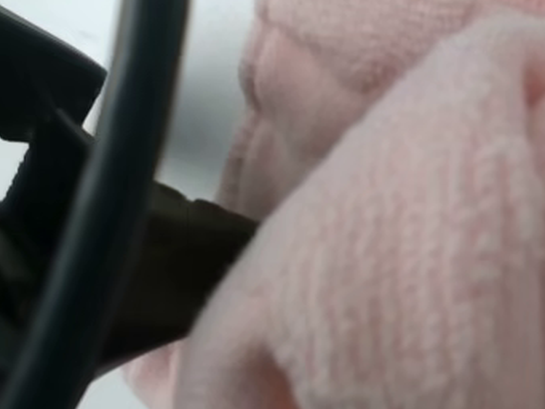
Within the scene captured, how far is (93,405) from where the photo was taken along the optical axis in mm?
230

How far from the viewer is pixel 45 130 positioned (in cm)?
13.6

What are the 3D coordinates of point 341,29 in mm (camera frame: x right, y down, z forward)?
(11, -28, 158)

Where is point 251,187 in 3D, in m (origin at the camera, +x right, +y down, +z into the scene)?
(-0.004, -0.003, 0.179)

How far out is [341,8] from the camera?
0.520 feet

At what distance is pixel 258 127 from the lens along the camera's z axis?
17.7 cm

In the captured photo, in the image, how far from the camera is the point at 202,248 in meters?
0.149

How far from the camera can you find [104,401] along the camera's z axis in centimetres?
22.7

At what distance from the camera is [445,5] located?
152 mm

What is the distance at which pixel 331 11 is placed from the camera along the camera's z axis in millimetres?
159

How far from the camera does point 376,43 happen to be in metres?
0.155

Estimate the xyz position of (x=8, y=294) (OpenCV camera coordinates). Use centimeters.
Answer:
(-3.3, 1.1, 12.1)
